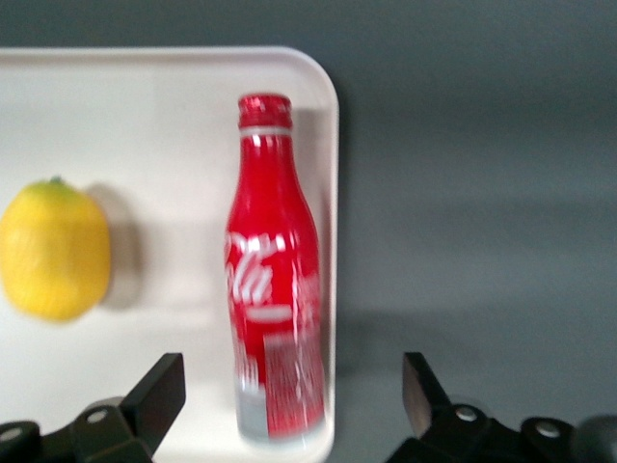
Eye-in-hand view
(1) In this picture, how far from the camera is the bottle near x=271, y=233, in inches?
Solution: 7.4 inches
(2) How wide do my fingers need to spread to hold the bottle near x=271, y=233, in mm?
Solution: 50 millimeters
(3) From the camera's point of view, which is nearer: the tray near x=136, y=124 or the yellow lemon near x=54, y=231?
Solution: the yellow lemon
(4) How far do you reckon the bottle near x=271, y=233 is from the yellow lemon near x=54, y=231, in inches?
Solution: 4.6 inches
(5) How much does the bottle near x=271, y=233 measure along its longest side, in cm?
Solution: 18.5 centimeters
